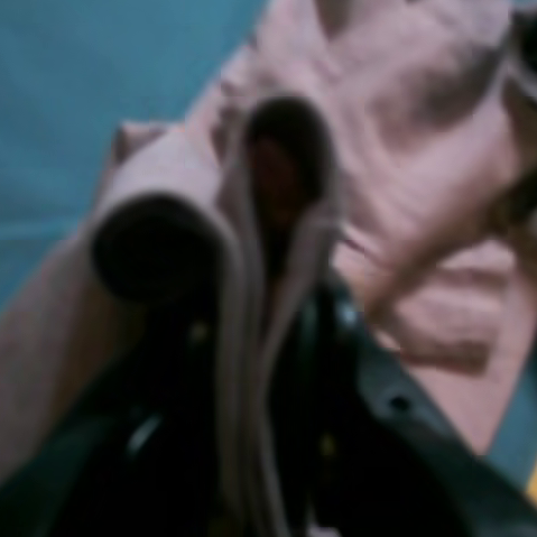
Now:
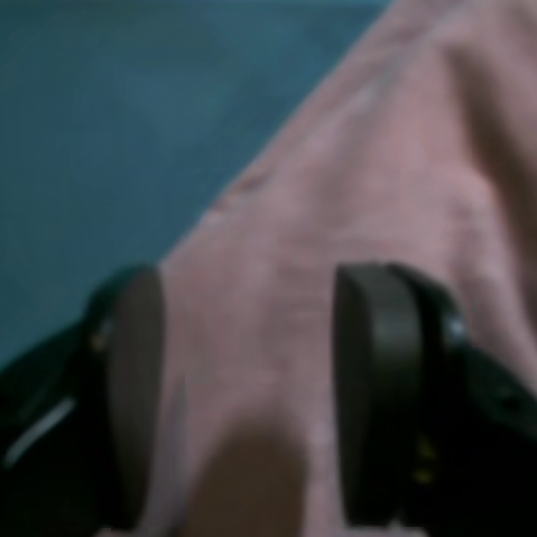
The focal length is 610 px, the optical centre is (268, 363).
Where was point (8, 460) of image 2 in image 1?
on the gripper
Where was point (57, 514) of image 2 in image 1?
on the gripper
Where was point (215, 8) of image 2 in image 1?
out of view
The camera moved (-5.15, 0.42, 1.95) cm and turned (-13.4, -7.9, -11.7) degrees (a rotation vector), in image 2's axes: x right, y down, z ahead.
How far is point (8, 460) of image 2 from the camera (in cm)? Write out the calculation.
Match in image 1: it moves with the camera, so can't triangulate
Depth ≈ 7.5 cm
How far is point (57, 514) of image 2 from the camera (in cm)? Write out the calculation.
Match in image 1: it moves with the camera, so can't triangulate
Depth ≈ 8.9 cm
